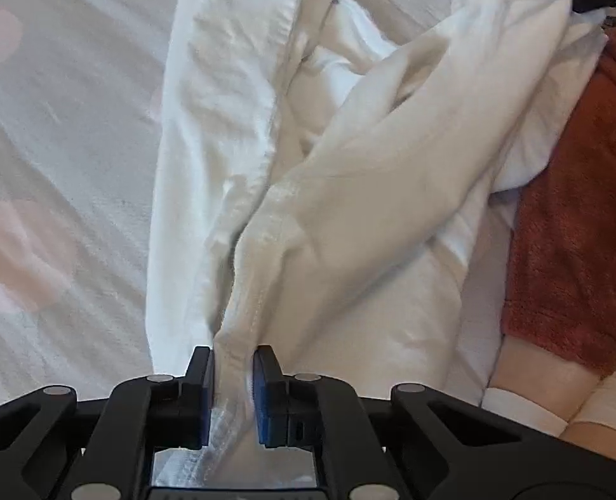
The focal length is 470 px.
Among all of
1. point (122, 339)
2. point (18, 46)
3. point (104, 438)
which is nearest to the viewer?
point (104, 438)

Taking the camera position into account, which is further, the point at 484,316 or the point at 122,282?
the point at 484,316

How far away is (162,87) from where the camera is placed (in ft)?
0.94

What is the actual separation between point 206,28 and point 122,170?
111 mm

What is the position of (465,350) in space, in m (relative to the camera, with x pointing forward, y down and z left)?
(0.305, 0.067, -0.109)

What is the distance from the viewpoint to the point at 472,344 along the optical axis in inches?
12.12

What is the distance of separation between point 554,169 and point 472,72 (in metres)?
0.11

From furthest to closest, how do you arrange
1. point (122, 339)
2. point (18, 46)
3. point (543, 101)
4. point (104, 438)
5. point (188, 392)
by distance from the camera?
point (543, 101) → point (18, 46) → point (122, 339) → point (188, 392) → point (104, 438)

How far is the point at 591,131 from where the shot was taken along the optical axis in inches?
11.56

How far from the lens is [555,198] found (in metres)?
0.30

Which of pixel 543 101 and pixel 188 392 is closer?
pixel 188 392

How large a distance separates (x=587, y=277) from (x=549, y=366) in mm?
61

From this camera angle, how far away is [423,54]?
27.4 centimetres

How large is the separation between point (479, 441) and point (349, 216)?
13.3 centimetres

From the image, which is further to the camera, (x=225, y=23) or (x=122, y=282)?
(x=225, y=23)

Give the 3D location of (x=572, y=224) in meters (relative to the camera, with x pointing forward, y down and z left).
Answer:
(0.283, -0.017, -0.179)

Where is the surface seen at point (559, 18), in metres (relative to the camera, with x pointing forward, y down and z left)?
(0.264, -0.155, -0.178)

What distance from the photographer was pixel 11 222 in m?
0.23

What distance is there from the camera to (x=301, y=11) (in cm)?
32.4

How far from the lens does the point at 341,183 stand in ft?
0.69

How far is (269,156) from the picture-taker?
261 millimetres

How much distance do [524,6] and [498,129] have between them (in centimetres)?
9.7

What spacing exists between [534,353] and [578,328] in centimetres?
3.5
